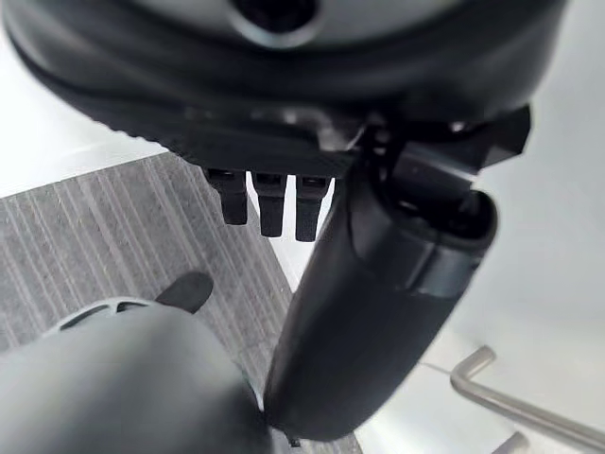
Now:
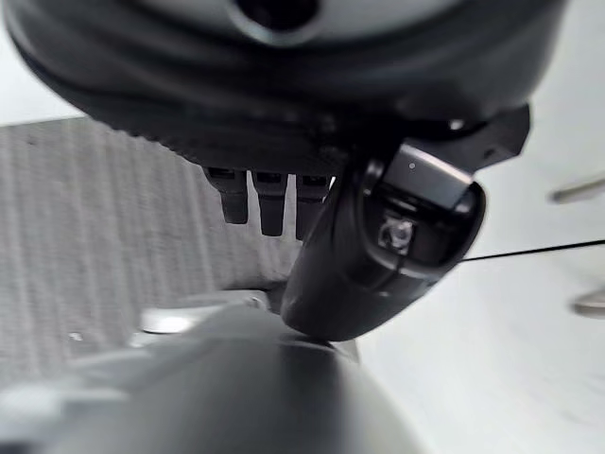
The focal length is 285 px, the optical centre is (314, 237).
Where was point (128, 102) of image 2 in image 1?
on the gripper
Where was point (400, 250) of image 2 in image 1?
moved
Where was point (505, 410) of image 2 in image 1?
out of view
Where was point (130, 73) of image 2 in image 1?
on the gripper
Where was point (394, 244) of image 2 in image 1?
moved
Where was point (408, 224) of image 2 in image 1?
moved
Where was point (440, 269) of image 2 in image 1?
on the gripper
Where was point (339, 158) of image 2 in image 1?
on the gripper
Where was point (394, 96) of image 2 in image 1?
on the gripper
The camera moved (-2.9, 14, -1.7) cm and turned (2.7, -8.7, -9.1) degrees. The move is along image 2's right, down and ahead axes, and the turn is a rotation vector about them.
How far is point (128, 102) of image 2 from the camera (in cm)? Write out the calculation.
Same point in image 1: it moves with the camera, so can't triangulate
Depth ≈ 5.5 cm
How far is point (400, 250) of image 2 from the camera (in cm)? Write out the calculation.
Same point in image 1: it moved, so can't triangulate
Depth ≈ 5.4 cm
